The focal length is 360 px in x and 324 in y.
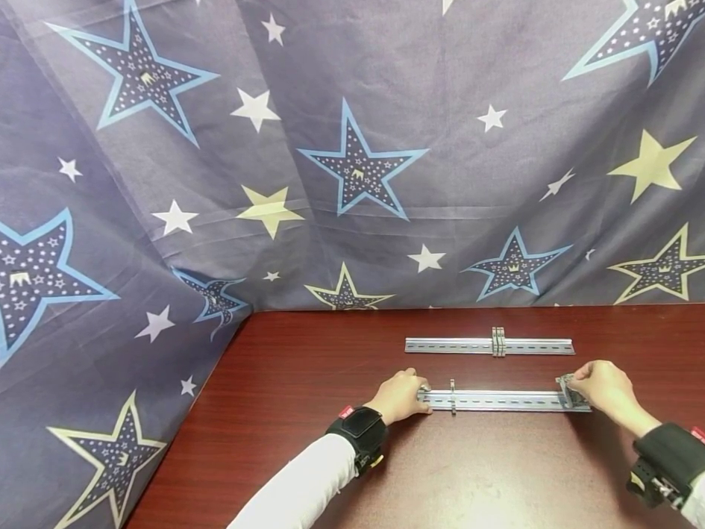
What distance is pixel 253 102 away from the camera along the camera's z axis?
519 mm

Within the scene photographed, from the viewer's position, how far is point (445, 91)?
426 mm

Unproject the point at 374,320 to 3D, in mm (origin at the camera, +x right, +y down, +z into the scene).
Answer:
(47, 131, 770)

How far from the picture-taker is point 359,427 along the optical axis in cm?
44.3

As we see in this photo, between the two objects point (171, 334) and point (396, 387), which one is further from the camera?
point (171, 334)

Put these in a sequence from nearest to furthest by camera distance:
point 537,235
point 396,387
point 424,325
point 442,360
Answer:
1. point 396,387
2. point 537,235
3. point 442,360
4. point 424,325

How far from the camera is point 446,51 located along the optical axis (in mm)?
399

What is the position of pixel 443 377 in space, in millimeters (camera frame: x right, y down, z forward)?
(157, 215, 610)

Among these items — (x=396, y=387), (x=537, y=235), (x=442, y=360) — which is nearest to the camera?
(x=396, y=387)

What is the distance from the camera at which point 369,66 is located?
1.384 feet

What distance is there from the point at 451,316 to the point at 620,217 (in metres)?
0.36

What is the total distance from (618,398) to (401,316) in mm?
427

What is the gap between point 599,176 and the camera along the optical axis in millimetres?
498

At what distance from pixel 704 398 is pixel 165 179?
900 mm

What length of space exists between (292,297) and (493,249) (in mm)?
440

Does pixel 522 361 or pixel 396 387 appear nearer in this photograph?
pixel 396 387

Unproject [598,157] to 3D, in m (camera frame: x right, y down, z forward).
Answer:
(0.340, -0.165, 0.468)

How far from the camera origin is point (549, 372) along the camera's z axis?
57.4 centimetres

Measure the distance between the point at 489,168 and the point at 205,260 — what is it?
51.3cm

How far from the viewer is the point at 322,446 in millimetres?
423

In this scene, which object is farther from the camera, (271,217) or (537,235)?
(271,217)

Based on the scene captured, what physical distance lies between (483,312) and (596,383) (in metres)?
0.30

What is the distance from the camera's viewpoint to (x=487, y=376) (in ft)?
1.95
